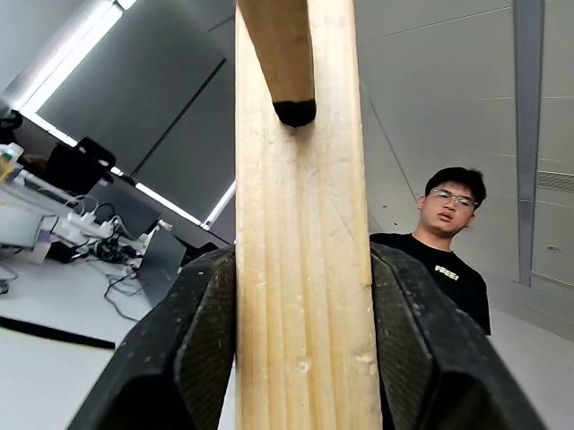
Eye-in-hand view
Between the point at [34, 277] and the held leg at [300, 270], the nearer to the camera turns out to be the held leg at [300, 270].
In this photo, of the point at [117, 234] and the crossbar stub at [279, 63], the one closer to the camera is the crossbar stub at [279, 63].
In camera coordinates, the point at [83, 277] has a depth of 815 mm.
